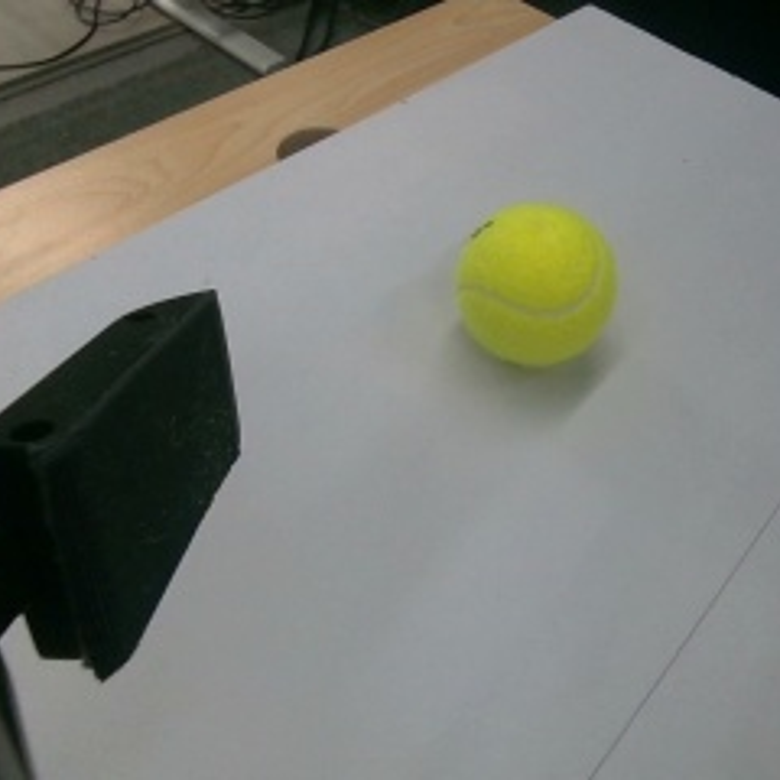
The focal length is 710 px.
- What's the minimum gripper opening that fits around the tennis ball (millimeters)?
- 61 mm
